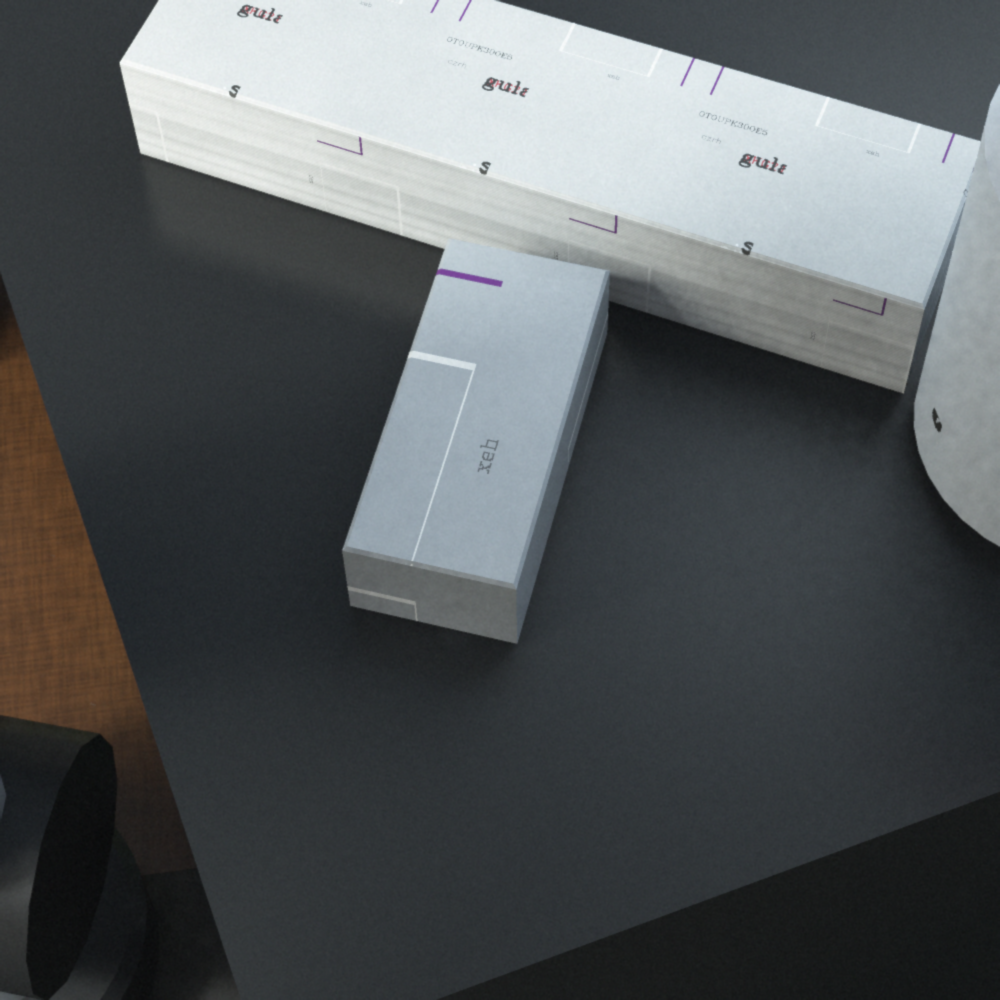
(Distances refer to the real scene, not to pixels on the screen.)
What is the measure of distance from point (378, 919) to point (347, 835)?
0.019 metres

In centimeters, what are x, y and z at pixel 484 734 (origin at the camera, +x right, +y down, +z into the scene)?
(-0.3, 4.9, 48.5)

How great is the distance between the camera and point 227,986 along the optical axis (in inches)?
28.50

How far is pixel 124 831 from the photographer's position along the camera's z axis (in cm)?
75.1

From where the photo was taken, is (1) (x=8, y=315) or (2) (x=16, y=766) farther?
(1) (x=8, y=315)

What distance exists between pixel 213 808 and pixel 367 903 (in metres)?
0.038

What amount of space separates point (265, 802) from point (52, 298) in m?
0.140

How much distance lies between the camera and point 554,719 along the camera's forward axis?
0.487m

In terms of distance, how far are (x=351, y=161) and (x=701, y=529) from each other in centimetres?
11.8

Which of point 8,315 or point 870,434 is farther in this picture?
point 8,315

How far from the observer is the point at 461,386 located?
49.9cm

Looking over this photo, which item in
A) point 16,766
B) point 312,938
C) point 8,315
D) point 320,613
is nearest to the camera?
point 312,938

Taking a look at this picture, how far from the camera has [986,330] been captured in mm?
453

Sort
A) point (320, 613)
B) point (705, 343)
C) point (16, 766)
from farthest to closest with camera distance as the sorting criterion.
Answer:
point (16, 766)
point (705, 343)
point (320, 613)

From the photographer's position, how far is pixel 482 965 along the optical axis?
459 millimetres

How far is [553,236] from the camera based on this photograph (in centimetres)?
52.8

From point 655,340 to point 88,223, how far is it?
0.455 feet

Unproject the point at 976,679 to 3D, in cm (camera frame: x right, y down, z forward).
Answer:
(10.1, 3.8, 49.0)

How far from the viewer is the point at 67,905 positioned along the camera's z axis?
63.9 cm

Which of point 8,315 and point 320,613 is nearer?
point 320,613

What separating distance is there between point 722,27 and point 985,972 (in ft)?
0.818

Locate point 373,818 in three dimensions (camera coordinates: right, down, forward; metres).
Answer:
(-0.026, 0.065, 0.476)

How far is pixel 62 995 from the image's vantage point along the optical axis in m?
0.687
